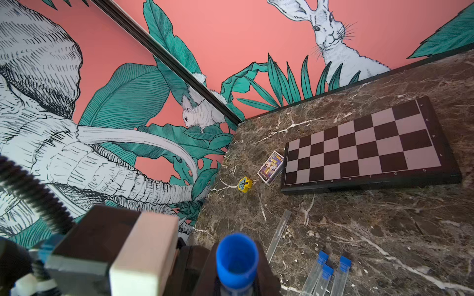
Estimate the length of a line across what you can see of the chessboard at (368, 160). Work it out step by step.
Physical span: about 14.4 cm
Endpoints: (365, 115), (371, 188)
Apparent span = sqrt((371 - 365)^2 + (188 - 115)^2) = 73 px
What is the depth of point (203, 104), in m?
0.806
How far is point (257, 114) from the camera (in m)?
0.785
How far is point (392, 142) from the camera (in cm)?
28.9
